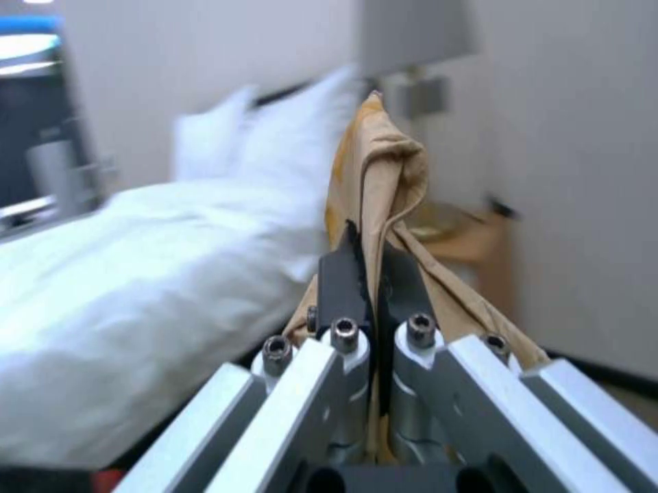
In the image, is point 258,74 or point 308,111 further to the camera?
point 258,74

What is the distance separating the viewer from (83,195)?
390.7 centimetres

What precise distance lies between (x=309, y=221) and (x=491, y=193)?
63.8 centimetres

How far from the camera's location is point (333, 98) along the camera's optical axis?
1245 mm

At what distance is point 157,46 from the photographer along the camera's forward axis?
222.6cm

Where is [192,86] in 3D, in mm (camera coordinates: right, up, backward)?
(-869, 766, -2080)

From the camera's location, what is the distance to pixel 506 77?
100.8cm

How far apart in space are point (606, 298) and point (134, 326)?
121.8 centimetres

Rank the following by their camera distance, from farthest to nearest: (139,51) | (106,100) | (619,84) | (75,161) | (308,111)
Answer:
(75,161), (106,100), (139,51), (308,111), (619,84)

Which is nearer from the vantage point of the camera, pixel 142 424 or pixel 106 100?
pixel 142 424

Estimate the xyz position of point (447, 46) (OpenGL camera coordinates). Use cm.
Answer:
(27.4, 36.3, -79.1)

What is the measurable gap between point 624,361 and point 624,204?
1.145 feet

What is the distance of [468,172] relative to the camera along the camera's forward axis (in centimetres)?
114.2

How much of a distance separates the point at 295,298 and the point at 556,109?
2.743ft

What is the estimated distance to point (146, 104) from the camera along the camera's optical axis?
2.530 meters

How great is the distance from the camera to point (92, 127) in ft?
11.180

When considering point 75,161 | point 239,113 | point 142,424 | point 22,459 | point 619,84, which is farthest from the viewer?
point 75,161

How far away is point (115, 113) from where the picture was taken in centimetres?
294.8

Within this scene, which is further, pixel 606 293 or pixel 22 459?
pixel 606 293

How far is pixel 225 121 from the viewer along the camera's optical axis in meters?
1.652

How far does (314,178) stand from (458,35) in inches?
21.86

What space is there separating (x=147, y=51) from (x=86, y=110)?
1.596 meters

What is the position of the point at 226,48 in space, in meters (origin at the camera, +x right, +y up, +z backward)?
(-0.568, 0.813, -1.793)
